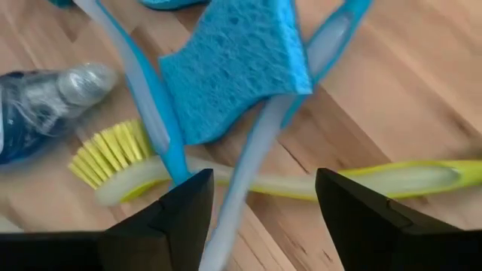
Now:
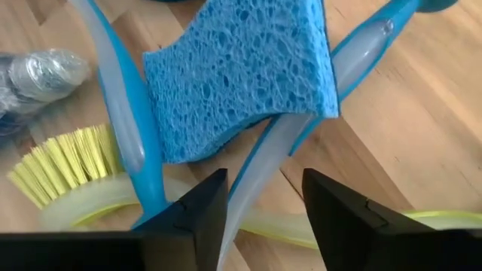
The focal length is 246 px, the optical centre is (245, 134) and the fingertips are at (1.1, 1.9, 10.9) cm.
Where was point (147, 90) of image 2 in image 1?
[166, 89]
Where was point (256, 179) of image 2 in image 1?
[257, 151]
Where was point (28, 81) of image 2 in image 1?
[73, 91]
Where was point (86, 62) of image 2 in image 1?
[114, 71]
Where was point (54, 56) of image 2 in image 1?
[90, 68]
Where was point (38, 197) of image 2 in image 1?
[92, 180]
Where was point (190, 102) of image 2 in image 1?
[201, 94]
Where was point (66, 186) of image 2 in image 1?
[112, 170]
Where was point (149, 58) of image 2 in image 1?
[164, 61]
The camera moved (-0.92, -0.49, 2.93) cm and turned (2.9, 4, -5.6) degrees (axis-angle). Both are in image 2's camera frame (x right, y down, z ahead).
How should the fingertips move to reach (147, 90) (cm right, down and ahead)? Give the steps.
Same point in image 1: (166, 89)
Lens distortion: small
Without the rotation = (166, 89) rotated by (-2.9, -4, 5.6) degrees = (152, 92)
Parallax in x = 152 - 147 = 5 px, too small to triangulate
Depth ≈ 14.0 cm
Right of the camera = (x - centre x) * depth / focal length = (147 - 245) * 14.0 / 246 = -5.6 cm
Down from the camera = (y - centre y) * depth / focal length = (90 - 134) * 14.0 / 246 = -2.5 cm
Offset = (right, down, depth) - fingertips = (-5.6, -2.5, 14.0) - (1.1, 1.9, 10.9) = (-6.7, -4.4, 3.1) cm
Would closing now pinch that exact spot? no
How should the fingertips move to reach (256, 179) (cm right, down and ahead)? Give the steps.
Same point in image 1: (257, 151)
Lens distortion: small
Without the rotation = (257, 151) rotated by (-2.9, -4, 5.6) degrees = (238, 164)
Parallax in x = 238 - 256 = -18 px
Pixels from centre = 238 - 245 = -7 px
Depth = (focal length * move right - pixels from centre * move ahead) / parallax = (246 * (-0.92) - (-7) * 2.93) / (-18) = (-226.32 - (-20.51)) / (-18) = -205.81 / (-18) = 11.4 cm
Right of the camera = (x - centre x) * depth / focal length = (256 - 245) * 11.4 / 246 = 0.5 cm
Down from the camera = (y - centre y) * depth / focal length = (179 - 134) * 11.4 / 246 = 2.1 cm
Offset = (right, down, depth) - fingertips = (0.5, 2.1, 11.4) - (1.1, 1.9, 10.9) = (-0.6, 0.2, 0.5) cm
Would closing now pinch that exact spot? yes
